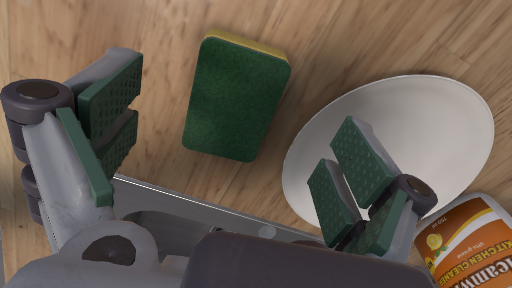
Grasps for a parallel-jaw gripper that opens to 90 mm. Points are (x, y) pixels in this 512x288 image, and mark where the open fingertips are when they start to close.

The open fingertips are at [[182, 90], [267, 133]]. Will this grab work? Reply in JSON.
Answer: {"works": true}

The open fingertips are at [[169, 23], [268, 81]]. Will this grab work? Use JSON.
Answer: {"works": false, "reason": "finger_hits_object"}

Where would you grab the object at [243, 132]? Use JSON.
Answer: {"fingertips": [[181, 81], [281, 109]]}

